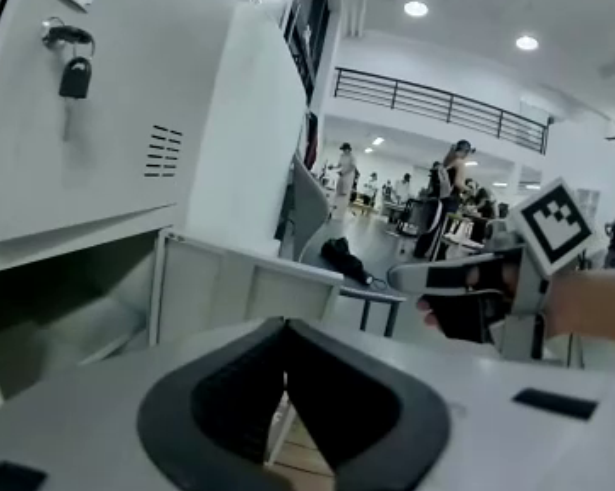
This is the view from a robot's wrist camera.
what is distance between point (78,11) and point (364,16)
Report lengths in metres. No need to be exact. About 7.69 m, straight-line.
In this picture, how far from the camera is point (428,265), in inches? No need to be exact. I'd say 9 in.
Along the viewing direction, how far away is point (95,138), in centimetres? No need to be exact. The depth is 16 cm.
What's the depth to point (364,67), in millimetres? About 5644 mm.
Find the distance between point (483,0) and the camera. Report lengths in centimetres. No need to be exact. Looks like 310 cm.
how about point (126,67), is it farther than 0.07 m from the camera yes
